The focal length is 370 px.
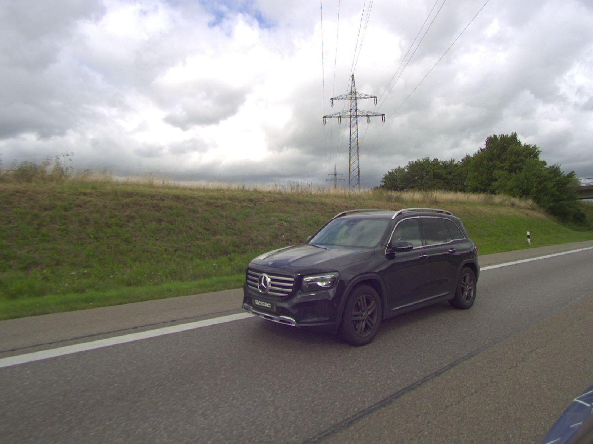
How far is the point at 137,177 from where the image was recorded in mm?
13316

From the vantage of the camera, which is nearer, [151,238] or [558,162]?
[151,238]

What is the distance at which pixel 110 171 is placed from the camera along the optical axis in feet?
43.2

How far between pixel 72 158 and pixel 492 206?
3164cm

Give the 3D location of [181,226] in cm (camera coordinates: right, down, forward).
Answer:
(-370, 16, 1174)

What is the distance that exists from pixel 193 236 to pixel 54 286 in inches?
174

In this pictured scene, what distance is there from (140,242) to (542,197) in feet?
164

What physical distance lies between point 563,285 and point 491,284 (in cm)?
157

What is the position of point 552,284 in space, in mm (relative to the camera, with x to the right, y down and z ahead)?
(5886, 1394, 8597)

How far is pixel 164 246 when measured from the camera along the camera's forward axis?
10.7 metres

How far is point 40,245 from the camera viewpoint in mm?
8889

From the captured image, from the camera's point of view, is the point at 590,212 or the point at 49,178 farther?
the point at 590,212

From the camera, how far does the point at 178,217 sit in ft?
39.3

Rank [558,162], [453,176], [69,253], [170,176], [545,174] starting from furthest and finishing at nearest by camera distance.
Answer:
[453,176], [558,162], [545,174], [170,176], [69,253]

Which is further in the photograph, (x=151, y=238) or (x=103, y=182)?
(x=103, y=182)

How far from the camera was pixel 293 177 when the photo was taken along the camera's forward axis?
1829 centimetres

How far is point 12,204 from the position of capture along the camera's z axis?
9390 mm

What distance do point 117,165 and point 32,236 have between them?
5251mm

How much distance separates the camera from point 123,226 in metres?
10.6

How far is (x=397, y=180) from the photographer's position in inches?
2806

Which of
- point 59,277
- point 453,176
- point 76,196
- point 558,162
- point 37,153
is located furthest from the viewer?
point 453,176

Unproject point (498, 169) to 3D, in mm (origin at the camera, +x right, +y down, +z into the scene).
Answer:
(27318, -6854, 50163)

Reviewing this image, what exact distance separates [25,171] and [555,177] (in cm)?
5305
